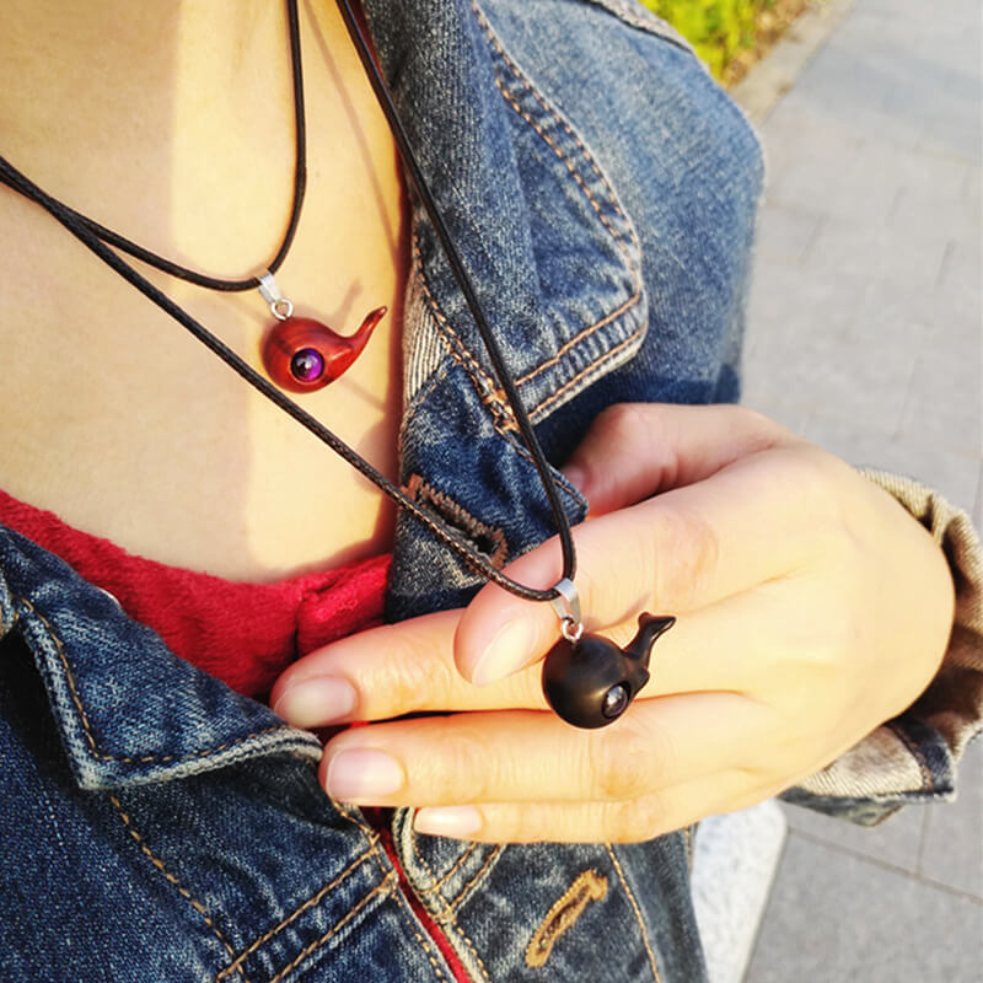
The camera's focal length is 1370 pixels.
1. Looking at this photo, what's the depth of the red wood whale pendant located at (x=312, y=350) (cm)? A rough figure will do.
24
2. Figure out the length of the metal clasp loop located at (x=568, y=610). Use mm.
11
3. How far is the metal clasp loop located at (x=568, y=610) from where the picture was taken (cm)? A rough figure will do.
23
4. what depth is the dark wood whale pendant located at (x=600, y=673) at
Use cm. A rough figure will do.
22
